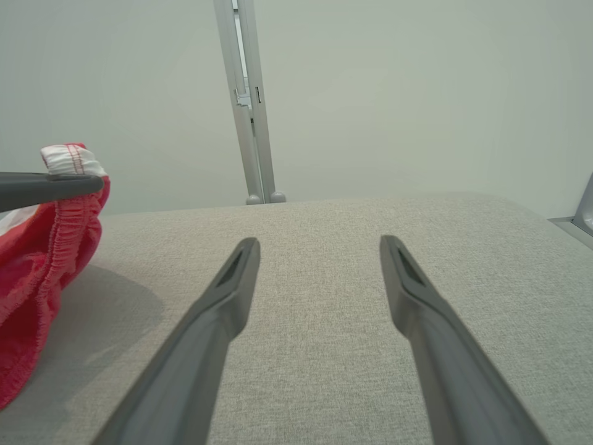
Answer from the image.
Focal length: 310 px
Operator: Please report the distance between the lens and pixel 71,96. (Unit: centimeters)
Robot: 65.2 centimeters.
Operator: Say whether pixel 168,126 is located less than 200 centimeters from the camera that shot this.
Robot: Yes.
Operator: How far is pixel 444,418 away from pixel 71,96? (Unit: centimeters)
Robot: 84.1 centimeters.
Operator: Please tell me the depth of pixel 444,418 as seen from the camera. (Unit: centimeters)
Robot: 5.8 centimeters.
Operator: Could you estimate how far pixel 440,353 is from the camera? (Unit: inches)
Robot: 2.6 inches.
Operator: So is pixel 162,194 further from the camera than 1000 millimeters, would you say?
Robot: No.
